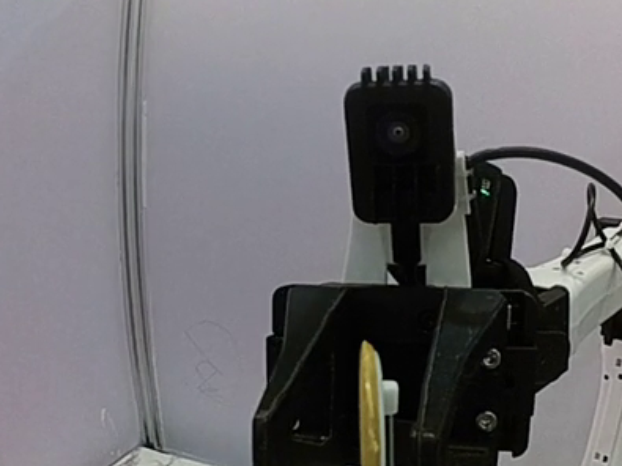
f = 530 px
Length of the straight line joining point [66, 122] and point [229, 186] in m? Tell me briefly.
The distance separating point [66, 122] and point [229, 186] is roughly 0.288 m.
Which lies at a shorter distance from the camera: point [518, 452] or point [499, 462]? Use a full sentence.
In this photo, of point [518, 452] and point [499, 462], the one closer to the camera is point [518, 452].
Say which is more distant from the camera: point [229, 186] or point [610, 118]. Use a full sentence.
From the camera's viewpoint, the farther of point [229, 186] and point [610, 118] is point [229, 186].
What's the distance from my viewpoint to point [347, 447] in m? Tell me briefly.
The distance from the camera to point [347, 447] is 0.175 m.
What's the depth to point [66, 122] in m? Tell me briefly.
The camera depth at point [66, 122] is 0.781 m.
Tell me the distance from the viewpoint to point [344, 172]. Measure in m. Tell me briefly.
Point [344, 172] has a depth from the camera of 0.776 m.
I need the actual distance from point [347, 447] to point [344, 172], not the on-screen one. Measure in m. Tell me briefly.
From point [347, 447] to point [344, 172] it is 0.624 m.
